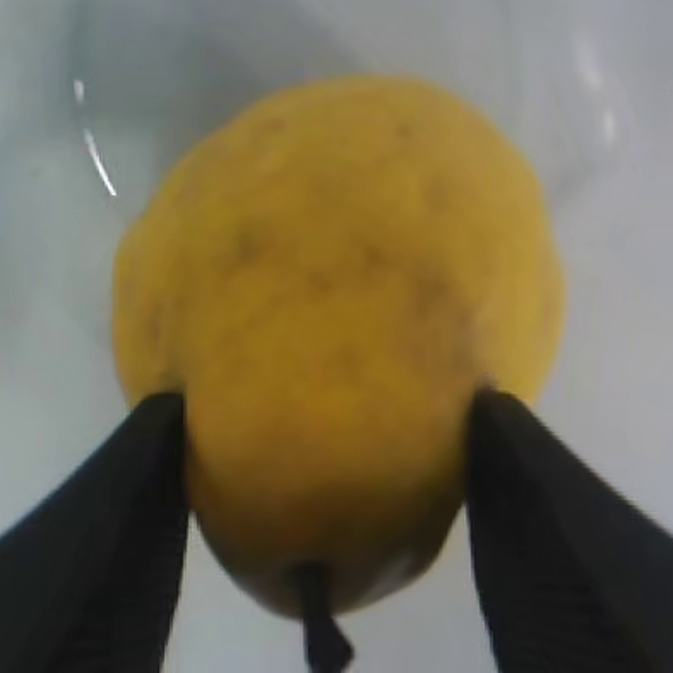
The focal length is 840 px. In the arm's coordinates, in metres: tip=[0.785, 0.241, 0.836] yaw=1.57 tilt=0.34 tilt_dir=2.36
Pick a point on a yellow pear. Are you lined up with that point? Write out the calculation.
Yellow pear: at (339, 348)
Spot straight below the gripper: (330, 455)
Gap right in the picture ≈ -0.004 m
Gap up in the picture ≈ 0.021 m
Picture right, in the arm's axes = (cos(yaw), sin(yaw)) = (cos(1.57), sin(1.57)) = (0.001, 1.000)
Picture up, in the arm's axes = (-sin(yaw), cos(yaw)) = (-1.000, 0.001)
Move = gap right × picture right + gap up × picture up = -0.004 × (0.001, 1.000) + 0.021 × (-1.000, 0.001) = (-0.021, -0.004) m
Goal = tip + move = (0.785, 0.241) + (-0.021, -0.004) = (0.764, 0.237) m
Length of the move = √((-0.021)² + (-0.004)²) = 0.021 m
Lined up (within 0.02 m)? 0.021 ≥ 0.02, so no
